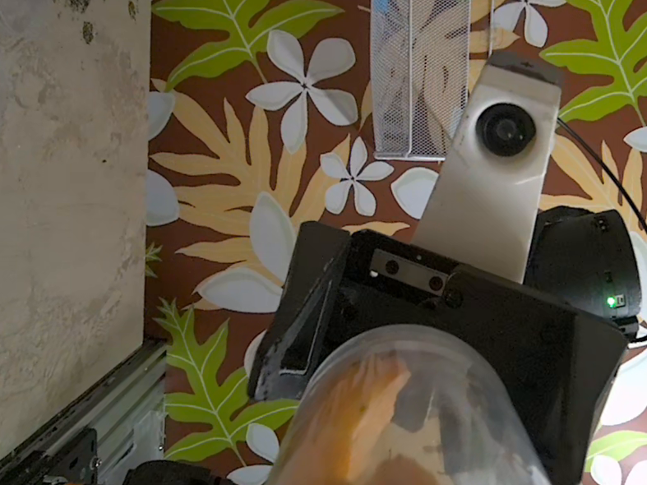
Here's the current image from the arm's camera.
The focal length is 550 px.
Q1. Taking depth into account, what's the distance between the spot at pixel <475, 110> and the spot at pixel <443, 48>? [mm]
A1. 549 mm.

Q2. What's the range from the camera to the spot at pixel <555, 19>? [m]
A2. 0.68 m.

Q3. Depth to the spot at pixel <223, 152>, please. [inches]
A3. 30 in.

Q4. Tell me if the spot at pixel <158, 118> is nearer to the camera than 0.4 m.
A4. No.

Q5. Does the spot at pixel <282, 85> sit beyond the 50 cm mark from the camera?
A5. Yes.

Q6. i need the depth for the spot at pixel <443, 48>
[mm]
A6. 708 mm.

